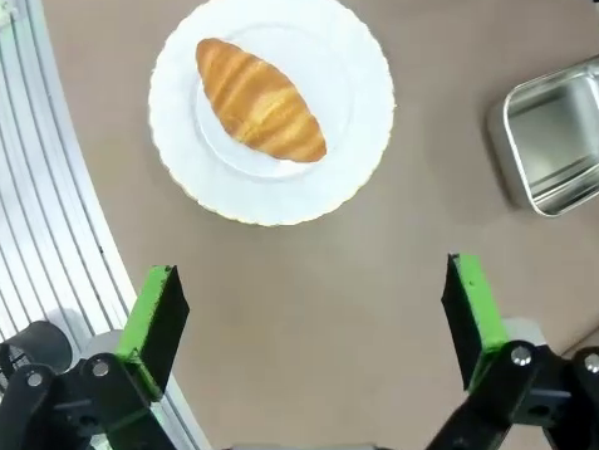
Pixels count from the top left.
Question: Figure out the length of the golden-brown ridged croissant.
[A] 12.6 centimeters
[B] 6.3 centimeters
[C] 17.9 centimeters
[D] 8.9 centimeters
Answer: [A] 12.6 centimeters

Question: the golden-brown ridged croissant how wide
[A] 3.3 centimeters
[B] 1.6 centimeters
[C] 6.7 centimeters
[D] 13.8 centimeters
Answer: [C] 6.7 centimeters

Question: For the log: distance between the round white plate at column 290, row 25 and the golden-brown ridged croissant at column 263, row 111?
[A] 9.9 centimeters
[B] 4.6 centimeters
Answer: [A] 9.9 centimeters

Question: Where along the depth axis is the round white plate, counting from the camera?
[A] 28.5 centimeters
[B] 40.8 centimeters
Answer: [B] 40.8 centimeters

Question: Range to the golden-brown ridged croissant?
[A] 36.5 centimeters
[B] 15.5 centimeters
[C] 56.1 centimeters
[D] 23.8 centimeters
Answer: [A] 36.5 centimeters

